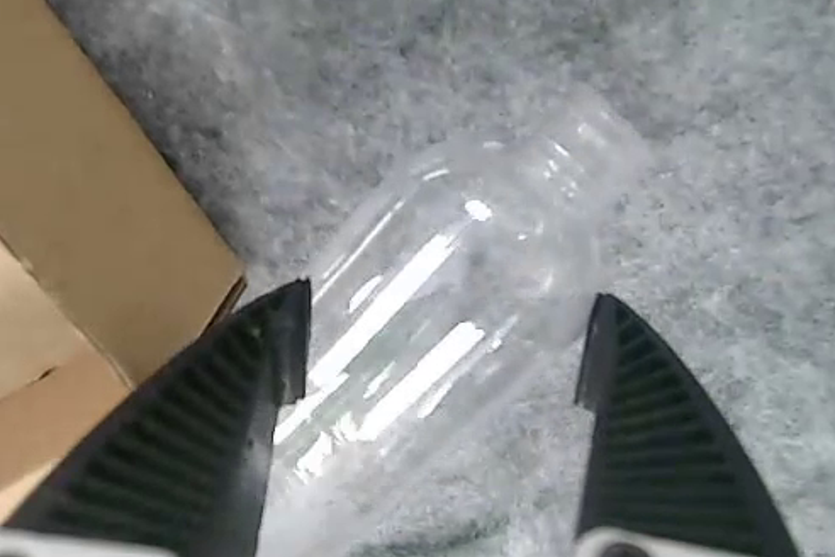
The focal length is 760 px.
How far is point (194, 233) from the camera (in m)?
0.168
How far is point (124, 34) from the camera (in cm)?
16.5
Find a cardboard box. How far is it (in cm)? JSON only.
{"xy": [21, 241], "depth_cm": 12.0}
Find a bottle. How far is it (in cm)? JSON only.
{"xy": [462, 275], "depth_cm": 17.1}
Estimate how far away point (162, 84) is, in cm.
16.7
